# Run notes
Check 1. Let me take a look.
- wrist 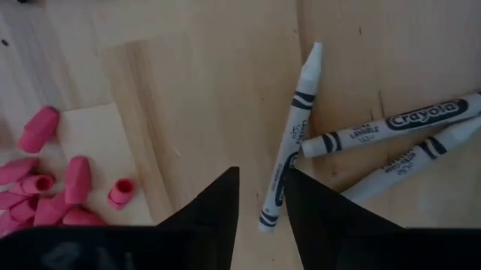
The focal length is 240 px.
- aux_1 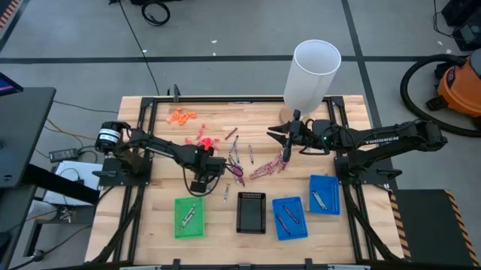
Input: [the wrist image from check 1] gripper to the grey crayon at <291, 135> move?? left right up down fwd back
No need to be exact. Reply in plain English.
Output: To land the fingertips on the grey crayon at <291, 135>, translate the gripper 0.01 m right, 0.02 m up and 0.01 m forward.
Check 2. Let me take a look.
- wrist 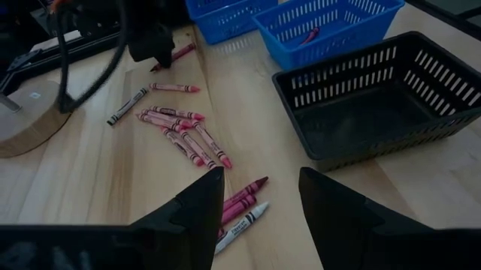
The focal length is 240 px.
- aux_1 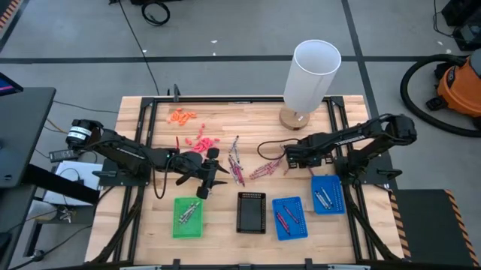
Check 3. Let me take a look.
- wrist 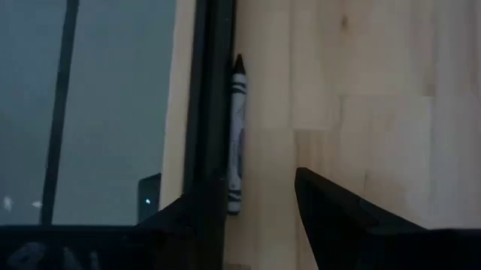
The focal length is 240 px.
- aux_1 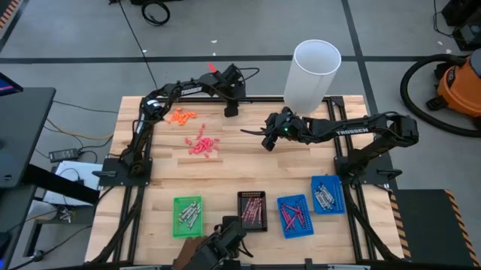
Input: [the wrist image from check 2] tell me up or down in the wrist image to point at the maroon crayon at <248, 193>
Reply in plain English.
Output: To face the maroon crayon at <248, 193> head-on, the arm should shift in its camera frame down.
